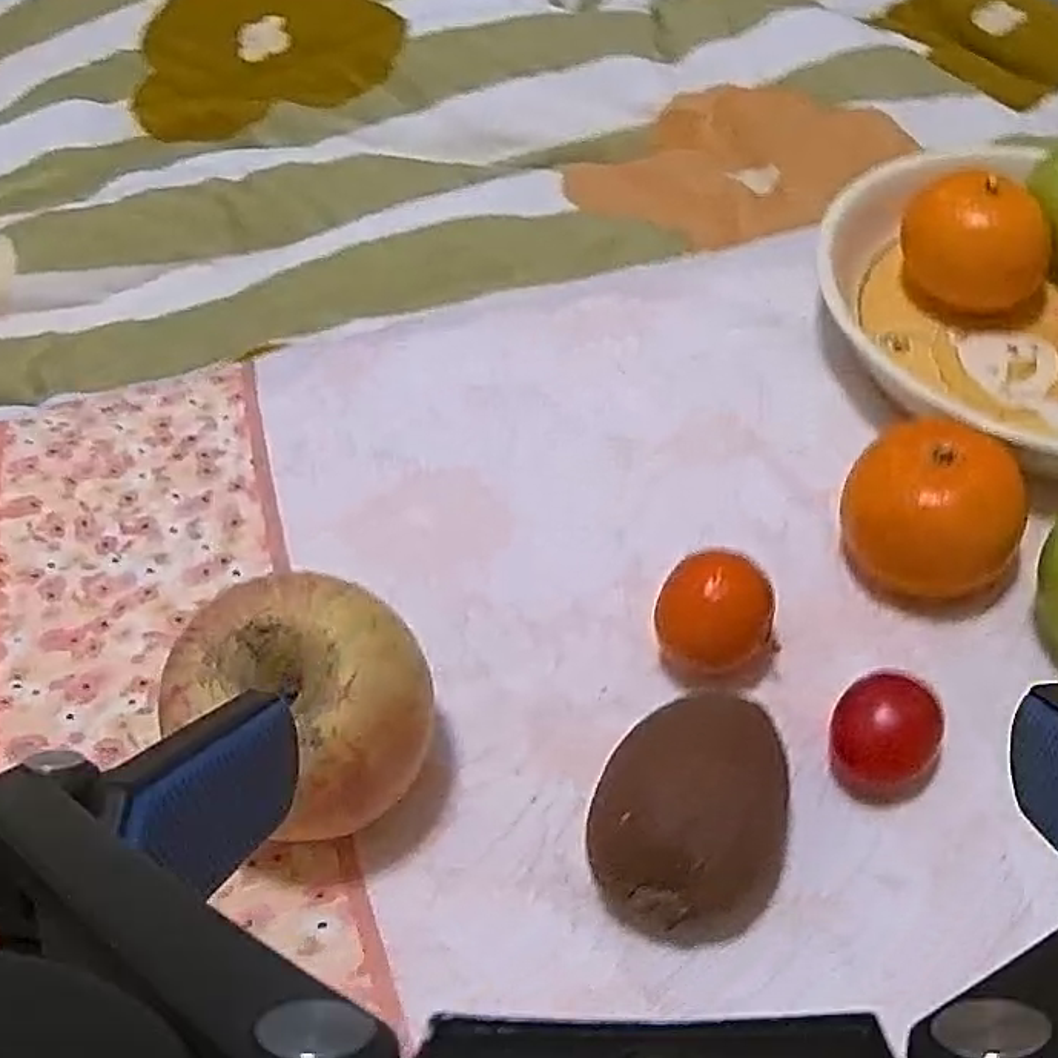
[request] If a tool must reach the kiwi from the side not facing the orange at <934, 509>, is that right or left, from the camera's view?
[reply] Left.
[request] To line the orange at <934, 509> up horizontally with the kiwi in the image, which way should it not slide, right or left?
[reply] Right.
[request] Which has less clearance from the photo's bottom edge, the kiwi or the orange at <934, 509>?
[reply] The kiwi.
